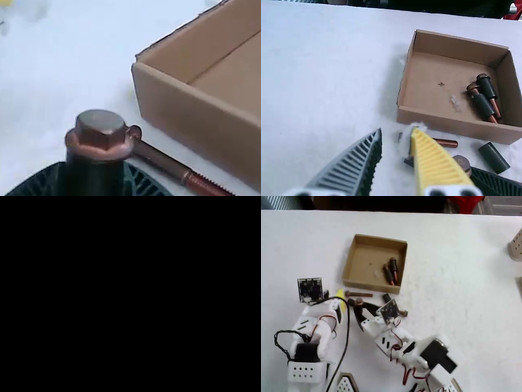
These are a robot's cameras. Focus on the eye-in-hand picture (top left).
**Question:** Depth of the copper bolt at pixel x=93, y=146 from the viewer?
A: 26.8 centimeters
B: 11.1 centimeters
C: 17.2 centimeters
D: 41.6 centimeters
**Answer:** B

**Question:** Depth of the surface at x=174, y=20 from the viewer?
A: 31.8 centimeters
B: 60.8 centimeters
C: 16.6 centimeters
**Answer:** A

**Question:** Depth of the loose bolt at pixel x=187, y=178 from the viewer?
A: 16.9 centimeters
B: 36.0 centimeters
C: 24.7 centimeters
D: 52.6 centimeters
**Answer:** A

